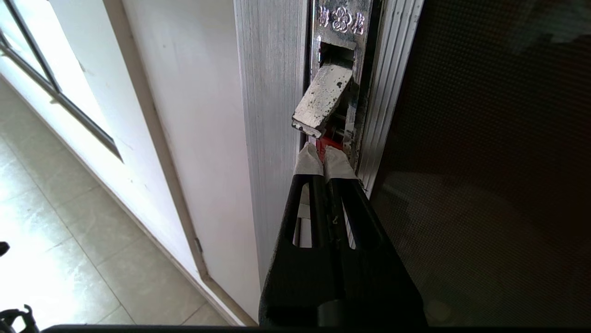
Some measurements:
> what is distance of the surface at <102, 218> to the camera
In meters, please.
1.79
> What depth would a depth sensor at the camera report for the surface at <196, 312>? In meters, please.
1.40
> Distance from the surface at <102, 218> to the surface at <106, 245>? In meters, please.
0.22
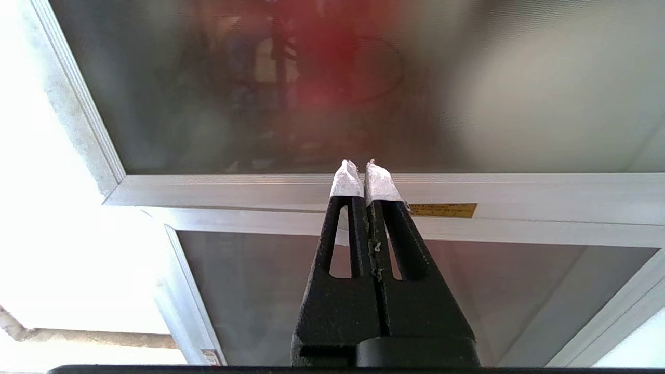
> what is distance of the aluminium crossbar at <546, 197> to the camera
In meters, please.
0.33
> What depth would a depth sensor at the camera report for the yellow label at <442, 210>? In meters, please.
0.34
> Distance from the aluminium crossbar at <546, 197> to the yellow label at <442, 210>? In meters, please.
0.10
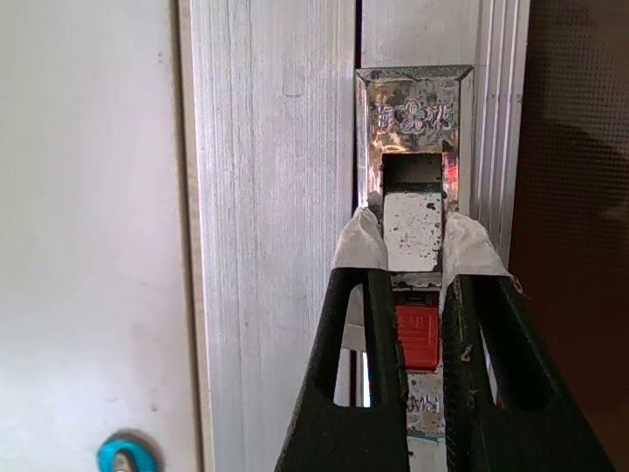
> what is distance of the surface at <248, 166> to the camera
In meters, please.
0.27
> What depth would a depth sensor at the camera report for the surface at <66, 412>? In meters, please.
0.42
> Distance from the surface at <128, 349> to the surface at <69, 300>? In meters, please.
0.05
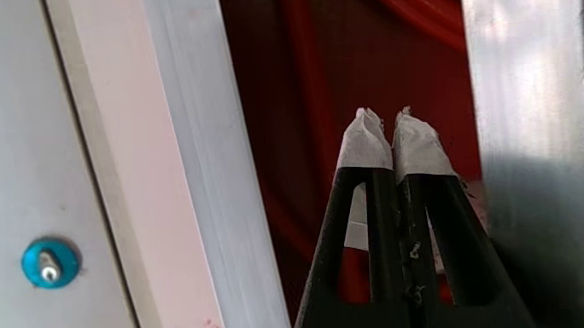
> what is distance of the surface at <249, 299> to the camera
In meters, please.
0.30
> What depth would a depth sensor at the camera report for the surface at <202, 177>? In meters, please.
0.29
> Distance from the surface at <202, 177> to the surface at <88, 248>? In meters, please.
0.28
